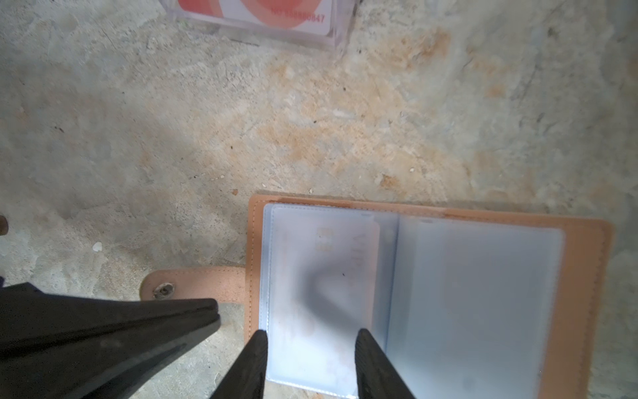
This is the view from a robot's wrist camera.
Horizontally, the tan card holder at pixel column 229, row 284 is offset from the gripper to the left.
The forward offset of the tan card holder at pixel column 229, row 284 from the gripper's fingertips along the approach axis is 1.8 inches.
